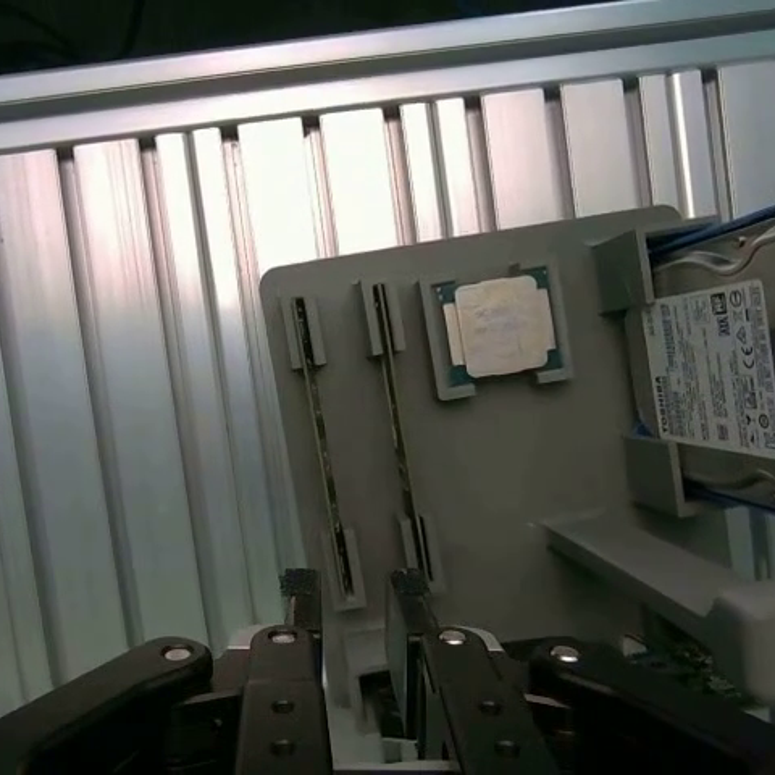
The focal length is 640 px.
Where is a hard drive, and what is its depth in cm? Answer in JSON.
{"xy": [716, 378], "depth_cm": 23.9}
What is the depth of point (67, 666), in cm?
31.1
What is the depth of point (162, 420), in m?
0.310
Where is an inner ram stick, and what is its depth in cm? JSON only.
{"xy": [397, 427], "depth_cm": 29.7}
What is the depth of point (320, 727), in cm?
8.1
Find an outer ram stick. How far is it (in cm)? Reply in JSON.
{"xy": [325, 462], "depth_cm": 29.9}
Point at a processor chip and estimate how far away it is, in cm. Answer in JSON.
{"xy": [501, 326], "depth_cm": 29.2}
